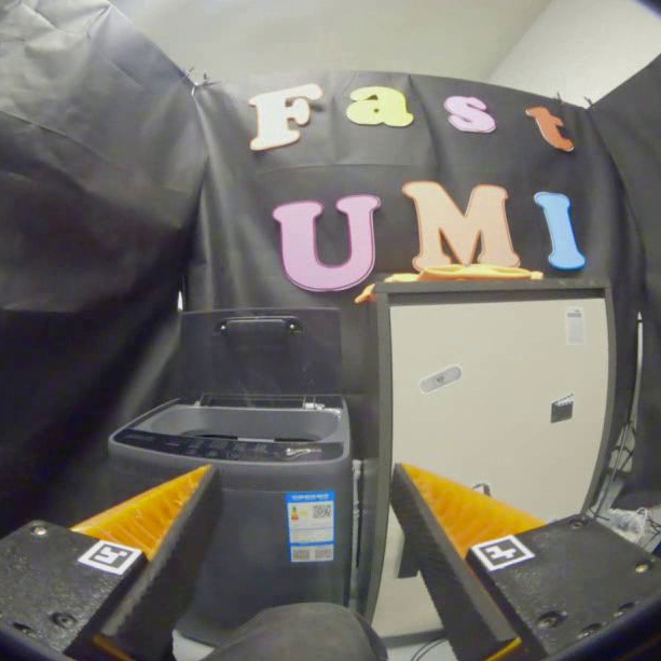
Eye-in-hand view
Q: What length does the lid at column 257, row 352 have?
A: I'd put the lid at column 257, row 352 at 33.5 centimeters.
Q: Not the pixel distance, the real one: how far is the lid at column 257, row 352 from the washing machine at column 257, row 419?
A: approx 15.8 centimeters
